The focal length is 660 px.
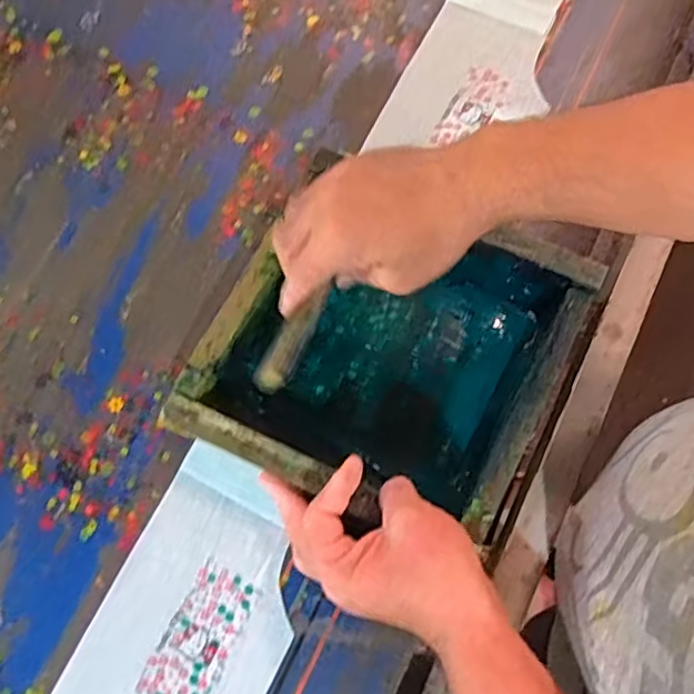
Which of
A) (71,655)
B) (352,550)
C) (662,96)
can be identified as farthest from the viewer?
(71,655)

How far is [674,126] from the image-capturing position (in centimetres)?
35.6

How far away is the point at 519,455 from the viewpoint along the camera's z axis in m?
0.464

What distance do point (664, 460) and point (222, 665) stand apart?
0.334 metres

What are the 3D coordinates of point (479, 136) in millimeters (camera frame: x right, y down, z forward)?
(79, -126, 393)

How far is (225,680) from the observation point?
1.545 ft

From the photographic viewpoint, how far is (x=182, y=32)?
25.87 inches

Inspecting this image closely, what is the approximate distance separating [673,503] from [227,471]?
314 millimetres

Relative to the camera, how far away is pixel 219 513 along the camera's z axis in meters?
0.506

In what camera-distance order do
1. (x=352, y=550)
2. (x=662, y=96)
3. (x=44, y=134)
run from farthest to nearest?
(x=44, y=134), (x=352, y=550), (x=662, y=96)

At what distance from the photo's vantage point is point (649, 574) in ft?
1.132

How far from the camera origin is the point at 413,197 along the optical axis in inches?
15.16

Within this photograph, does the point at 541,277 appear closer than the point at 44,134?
Yes

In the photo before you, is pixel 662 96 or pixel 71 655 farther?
pixel 71 655

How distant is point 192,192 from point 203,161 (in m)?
0.032

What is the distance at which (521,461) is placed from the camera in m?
0.463

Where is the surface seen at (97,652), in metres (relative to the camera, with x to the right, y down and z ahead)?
(-0.181, 0.221, 0.481)

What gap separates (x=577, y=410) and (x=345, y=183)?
282mm

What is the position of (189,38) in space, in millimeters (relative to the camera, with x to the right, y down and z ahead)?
(-153, -300, 654)

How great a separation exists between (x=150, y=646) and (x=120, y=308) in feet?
0.880

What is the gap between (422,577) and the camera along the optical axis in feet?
1.300

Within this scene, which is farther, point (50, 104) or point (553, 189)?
point (50, 104)

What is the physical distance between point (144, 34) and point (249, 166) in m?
0.188
